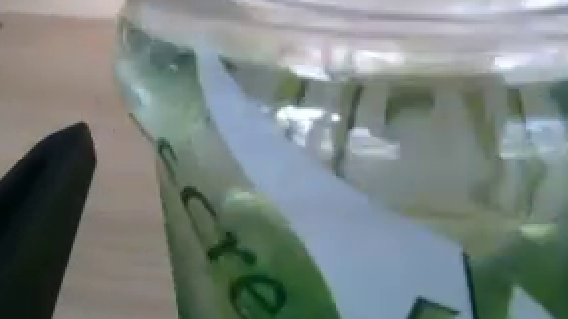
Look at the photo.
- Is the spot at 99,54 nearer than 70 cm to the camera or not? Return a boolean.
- true
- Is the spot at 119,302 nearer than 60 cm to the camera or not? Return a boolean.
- true
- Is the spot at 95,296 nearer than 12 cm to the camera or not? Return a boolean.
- false
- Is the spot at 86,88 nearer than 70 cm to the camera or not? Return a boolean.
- true
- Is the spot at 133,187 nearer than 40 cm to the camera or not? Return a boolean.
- true
